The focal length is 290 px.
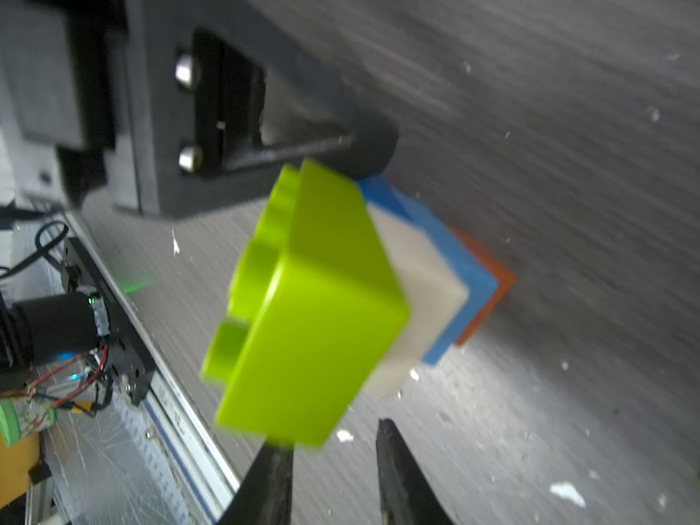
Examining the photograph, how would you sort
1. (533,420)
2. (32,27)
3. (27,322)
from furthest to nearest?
(27,322) > (533,420) > (32,27)

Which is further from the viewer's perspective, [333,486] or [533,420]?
[333,486]

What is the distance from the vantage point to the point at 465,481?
13.7 cm

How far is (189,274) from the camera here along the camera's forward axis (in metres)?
0.237

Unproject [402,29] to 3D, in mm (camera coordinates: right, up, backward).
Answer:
(22, 94, -128)

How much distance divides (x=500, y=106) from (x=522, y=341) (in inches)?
3.38

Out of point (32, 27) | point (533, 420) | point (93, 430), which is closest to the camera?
point (32, 27)

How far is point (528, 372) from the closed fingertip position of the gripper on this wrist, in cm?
7.2

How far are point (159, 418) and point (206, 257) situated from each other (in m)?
0.191

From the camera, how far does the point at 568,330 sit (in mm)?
110

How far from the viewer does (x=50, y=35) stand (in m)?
0.062

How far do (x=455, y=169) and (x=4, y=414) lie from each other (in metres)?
0.689

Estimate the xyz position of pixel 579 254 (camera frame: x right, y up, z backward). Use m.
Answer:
(0.082, 0.003, -0.106)

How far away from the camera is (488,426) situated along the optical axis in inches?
5.08

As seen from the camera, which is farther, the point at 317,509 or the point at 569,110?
the point at 317,509

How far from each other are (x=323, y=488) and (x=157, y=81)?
0.213 meters

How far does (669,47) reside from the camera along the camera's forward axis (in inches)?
3.49

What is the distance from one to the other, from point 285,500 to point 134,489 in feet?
1.397

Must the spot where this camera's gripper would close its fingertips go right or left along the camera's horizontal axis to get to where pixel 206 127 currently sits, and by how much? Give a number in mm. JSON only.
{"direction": "left", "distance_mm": 47}

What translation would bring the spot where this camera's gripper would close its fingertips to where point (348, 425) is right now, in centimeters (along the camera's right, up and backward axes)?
(-0.6, -3.7, -7.7)

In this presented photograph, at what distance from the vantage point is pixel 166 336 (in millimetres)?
271

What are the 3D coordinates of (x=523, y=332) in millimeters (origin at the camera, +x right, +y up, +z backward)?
(69, -26, -118)

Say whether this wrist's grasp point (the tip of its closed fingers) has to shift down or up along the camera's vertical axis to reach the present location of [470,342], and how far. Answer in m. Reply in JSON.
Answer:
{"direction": "up", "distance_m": 0.019}

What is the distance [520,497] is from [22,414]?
677 millimetres

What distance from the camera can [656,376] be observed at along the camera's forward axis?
99mm

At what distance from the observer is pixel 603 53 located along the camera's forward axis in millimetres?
96

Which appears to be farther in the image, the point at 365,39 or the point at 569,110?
the point at 365,39
